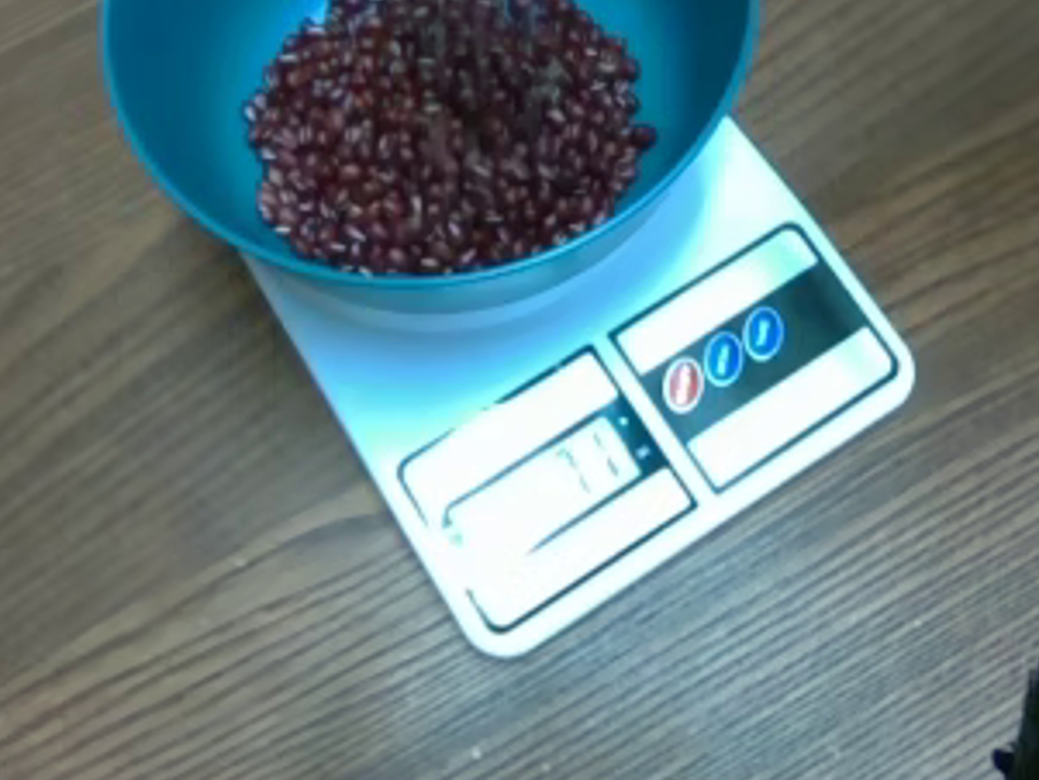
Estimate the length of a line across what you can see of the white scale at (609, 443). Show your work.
Physical span ≈ 15.1 cm
Edge pixels: (370, 470), (798, 203)
Apparent span = √((798 - 370)² + (470 - 203)²) = 504 px
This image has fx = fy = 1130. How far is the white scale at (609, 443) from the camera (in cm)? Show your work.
Distance = focal length · physical span / apparent span = 1130 · 15.1 / 504 = 33.9 cm
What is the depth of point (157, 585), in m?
0.334
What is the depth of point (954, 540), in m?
0.325
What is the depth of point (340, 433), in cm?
34.9
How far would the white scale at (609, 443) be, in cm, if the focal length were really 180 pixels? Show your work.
Distance = focal length · physical span / apparent span = 180 · 15.1 / 504 = 5.4 cm
